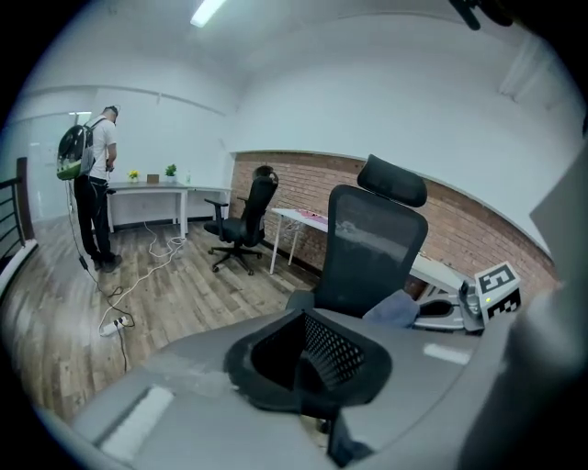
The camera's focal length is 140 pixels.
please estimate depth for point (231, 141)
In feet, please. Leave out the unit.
6.7

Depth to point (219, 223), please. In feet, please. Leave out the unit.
3.7

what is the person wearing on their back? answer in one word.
backpack

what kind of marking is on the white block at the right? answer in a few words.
black and white square marker

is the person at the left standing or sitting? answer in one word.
standing

